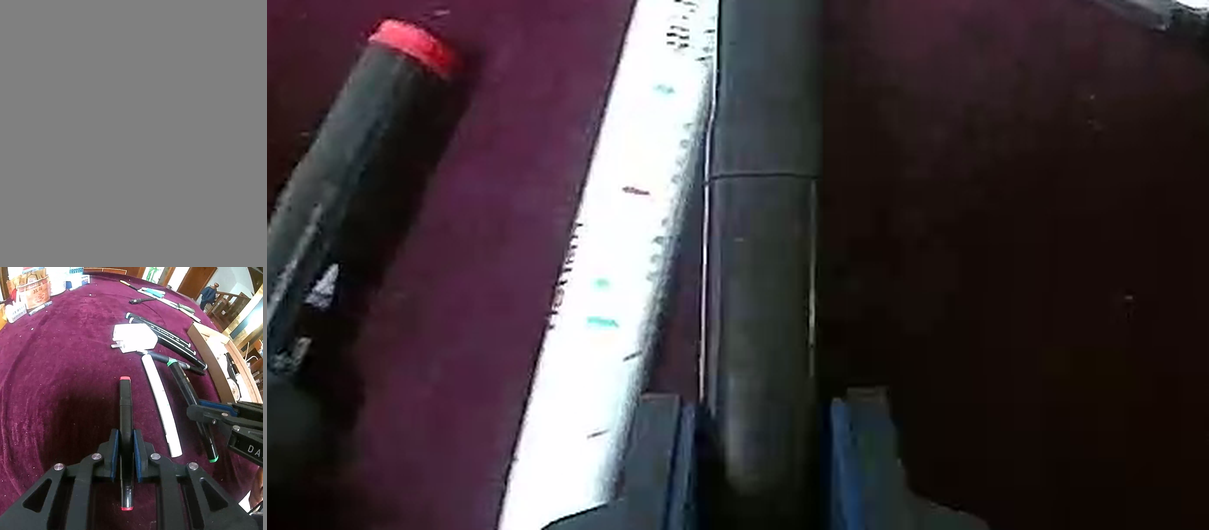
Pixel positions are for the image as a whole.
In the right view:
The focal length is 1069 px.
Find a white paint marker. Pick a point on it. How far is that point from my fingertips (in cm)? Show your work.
Where the fingertips would meet: at (752, 453), depth ~ 12.9 cm
White paint marker: at (639, 183), depth ~ 15.5 cm
Ahead = object depth - fingertip depth = 15.5 - 12.9 = 2.6 cm
Right of the fingertips ~ -1.6 cm
Down from the fingertips ~ -3.3 cm
Total distance = sqrt(ahead**2 + right**2 + down**2) = sqrt(2.6**2 + (-1.6)**2 + (-3.3)**2) = 4.5 cm
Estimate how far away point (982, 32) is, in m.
0.164
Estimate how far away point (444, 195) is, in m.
0.178
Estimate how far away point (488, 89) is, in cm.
18.4
